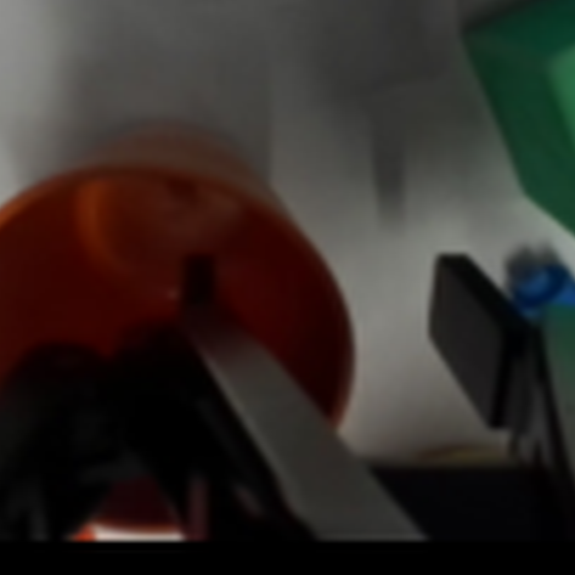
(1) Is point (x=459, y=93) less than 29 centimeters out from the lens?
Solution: yep
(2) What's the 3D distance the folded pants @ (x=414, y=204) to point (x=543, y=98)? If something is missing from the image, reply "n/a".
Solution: n/a
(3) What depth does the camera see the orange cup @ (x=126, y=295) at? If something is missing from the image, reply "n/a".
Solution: around 20.4 centimeters
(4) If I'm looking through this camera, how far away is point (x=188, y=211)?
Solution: around 20.0 centimeters
